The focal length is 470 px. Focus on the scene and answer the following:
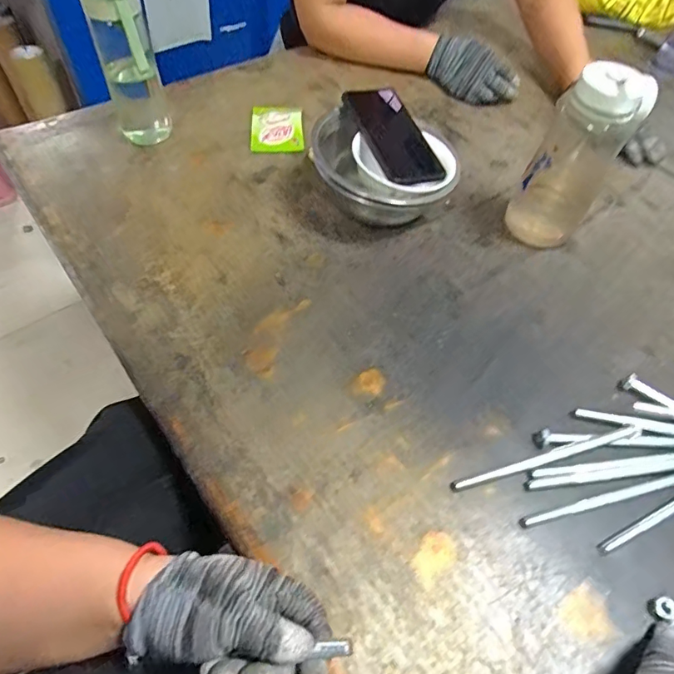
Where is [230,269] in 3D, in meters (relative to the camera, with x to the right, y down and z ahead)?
(-0.127, -0.081, 0.567)

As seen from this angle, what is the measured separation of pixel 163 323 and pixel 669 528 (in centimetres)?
52.6

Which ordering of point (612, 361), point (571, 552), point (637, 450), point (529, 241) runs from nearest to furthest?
point (571, 552) < point (637, 450) < point (612, 361) < point (529, 241)

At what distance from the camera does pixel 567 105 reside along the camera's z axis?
0.512 m

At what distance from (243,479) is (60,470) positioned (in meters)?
0.190

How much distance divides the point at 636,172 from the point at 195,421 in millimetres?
735

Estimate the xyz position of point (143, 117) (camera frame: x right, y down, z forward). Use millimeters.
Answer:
(-296, -335, 725)

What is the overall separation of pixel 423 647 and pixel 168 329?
378 millimetres

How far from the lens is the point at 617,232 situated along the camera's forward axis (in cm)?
65.1

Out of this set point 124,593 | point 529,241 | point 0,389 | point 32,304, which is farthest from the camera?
point 32,304

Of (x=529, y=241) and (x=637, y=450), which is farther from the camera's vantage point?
(x=529, y=241)

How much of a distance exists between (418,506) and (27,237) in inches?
63.95

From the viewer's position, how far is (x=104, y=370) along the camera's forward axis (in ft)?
4.499

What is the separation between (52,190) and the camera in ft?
2.060

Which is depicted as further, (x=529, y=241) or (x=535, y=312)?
(x=529, y=241)

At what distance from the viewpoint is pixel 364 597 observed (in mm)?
376

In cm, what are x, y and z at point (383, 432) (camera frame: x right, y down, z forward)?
(4.5, 9.3, 46.3)

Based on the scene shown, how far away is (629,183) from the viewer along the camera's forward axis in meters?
0.712

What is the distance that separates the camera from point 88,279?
553 millimetres

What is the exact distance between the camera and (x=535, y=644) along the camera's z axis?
14.39 inches

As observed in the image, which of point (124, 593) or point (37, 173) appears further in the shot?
point (37, 173)

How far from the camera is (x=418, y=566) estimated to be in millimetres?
392

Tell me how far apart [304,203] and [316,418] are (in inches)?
12.49
